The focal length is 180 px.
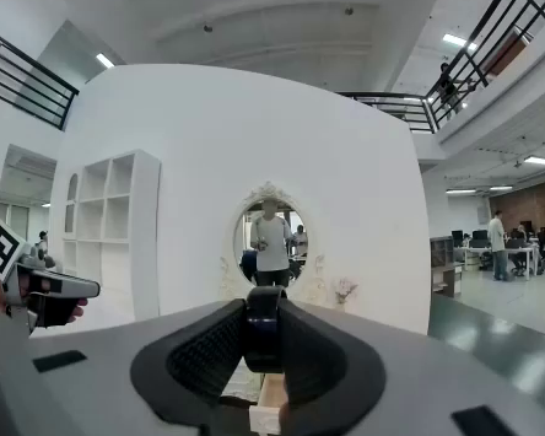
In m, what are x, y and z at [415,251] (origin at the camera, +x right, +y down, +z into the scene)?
(0.900, 0.211, 1.014)

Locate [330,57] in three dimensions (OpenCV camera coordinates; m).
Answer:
(1.487, -3.920, 3.611)

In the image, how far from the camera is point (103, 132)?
141.4 cm

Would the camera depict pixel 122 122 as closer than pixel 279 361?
No

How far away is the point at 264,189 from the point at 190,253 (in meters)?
0.656

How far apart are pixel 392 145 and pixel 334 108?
0.468 m

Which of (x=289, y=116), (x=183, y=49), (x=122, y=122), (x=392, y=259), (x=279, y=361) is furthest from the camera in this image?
(x=183, y=49)

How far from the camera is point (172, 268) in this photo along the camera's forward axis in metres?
1.195

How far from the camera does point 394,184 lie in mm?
1065

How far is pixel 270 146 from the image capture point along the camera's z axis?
117.0 cm

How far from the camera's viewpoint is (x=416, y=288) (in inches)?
38.92

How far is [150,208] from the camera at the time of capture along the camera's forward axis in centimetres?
119.4

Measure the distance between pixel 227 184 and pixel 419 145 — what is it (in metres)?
3.080

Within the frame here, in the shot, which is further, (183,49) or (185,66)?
(183,49)

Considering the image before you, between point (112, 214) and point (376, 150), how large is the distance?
1.904 m

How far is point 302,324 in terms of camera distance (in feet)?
0.265

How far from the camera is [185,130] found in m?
1.291

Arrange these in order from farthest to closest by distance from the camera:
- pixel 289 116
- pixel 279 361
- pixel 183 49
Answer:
pixel 183 49 > pixel 289 116 > pixel 279 361

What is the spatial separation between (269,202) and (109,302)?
4.711 feet

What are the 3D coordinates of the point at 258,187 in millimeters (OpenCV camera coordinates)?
(-86, -190, 1133)

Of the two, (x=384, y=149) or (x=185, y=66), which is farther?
(x=185, y=66)

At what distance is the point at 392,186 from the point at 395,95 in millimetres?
3059

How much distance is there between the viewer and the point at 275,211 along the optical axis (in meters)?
1.145
